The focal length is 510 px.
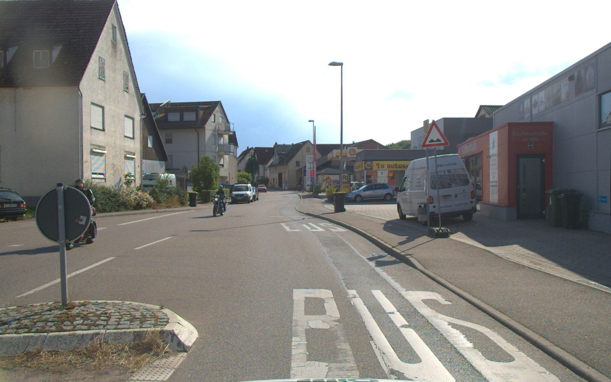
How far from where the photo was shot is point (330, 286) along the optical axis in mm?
8185

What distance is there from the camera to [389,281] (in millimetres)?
8711

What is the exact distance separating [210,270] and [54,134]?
73.3 ft

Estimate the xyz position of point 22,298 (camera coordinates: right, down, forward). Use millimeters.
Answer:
(-3981, 1456, 7097)

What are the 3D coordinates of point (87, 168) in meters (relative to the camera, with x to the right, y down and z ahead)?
(-12.56, -1.05, 28.87)

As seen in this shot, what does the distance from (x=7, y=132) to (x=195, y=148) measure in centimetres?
3867

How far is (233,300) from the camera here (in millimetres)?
6811

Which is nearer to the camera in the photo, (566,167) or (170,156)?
(566,167)

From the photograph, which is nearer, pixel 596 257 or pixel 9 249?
pixel 596 257

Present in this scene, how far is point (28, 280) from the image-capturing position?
834 cm

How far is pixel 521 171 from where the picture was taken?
1753 cm

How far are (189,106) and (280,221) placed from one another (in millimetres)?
47679

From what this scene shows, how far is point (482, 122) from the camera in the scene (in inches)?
1822

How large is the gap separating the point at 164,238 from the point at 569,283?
1125 centimetres

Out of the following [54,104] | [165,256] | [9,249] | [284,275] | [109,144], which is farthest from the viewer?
[109,144]

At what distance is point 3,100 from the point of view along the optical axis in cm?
2816

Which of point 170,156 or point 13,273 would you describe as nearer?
point 13,273

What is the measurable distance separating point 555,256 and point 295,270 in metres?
5.38

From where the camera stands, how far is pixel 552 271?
907cm

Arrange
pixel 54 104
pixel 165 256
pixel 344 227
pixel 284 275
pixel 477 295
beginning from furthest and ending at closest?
pixel 54 104 > pixel 344 227 > pixel 165 256 > pixel 284 275 > pixel 477 295

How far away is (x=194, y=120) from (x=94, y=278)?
6028cm

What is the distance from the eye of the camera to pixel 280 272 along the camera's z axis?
936cm

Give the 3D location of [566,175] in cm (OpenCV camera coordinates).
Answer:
(809, -38, 1622)
